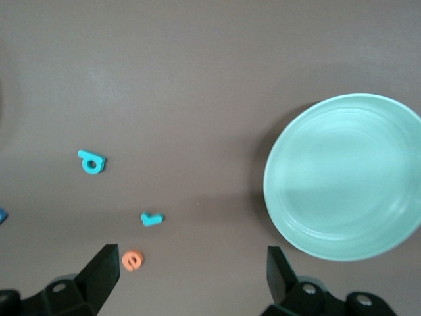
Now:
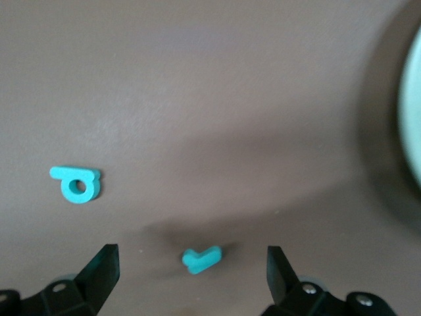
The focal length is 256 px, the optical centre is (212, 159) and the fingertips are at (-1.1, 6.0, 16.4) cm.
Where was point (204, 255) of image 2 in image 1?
[153, 217]
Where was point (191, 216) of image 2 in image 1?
[150, 194]
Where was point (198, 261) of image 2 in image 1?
[149, 219]
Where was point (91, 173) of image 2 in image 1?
[101, 159]
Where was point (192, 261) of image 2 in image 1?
[146, 219]
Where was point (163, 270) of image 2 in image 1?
[129, 220]
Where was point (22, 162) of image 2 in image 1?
[61, 142]
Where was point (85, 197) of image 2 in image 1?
[94, 171]
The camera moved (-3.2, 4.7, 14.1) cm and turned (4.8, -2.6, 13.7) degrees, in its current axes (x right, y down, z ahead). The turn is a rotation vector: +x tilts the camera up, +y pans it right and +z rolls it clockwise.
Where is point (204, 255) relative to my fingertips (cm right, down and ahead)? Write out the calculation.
Match in image 1: (153, 217)
Lens distortion: small
With the camera's turn undone = (153, 217) rotated by (-4.8, 2.6, -13.7) degrees = (182, 251)
Disparity in x = 182 − 204 = -22 px
Pixels from centre = 182 − 212 = -30 px
Depth = (focal length × move right − pixels from centre × move ahead) ÷ disparity = (256 × (-3.2) − (-30) × 14.1) ÷ (-22) = (-819.2 − (-423)) ÷ (-22) = -396.2 ÷ (-22) = 18.0 cm
Right of the camera = (x − centre x) × depth ÷ focal length = (204 − 212) × 18.0 ÷ 256 = -0.6 cm
Down from the camera = (y − centre y) × depth ÷ focal length = (255 − 159) × 18.0 ÷ 256 = 6.8 cm
Offset = (right, down, depth) − fingertips = (-0.6, 6.8, 18.0) − (-1.1, 6.0, 16.4) = (0.5, 0.8, 1.6) cm
Is that point where the fingertips would close? no
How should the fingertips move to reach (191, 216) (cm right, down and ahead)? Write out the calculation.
Match in image 1: (150, 194)
Lens distortion: small, but the parallax is too slight for a reliable depth
Estimated depth ≈ 18.1 cm
Right of the camera = (x − centre x) × depth ÷ focal length = (191 − 212) × 18.1 ÷ 256 = -1.5 cm
Down from the camera = (y − centre y) × depth ÷ focal length = (216 − 159) × 18.1 ÷ 256 = 4.0 cm
Offset = (right, down, depth) − fingertips = (-1.5, 4.0, 18.1) − (-1.1, 6.0, 16.4) = (-0.4, -2.0, 1.7) cm
Is that point where the fingertips would close? no
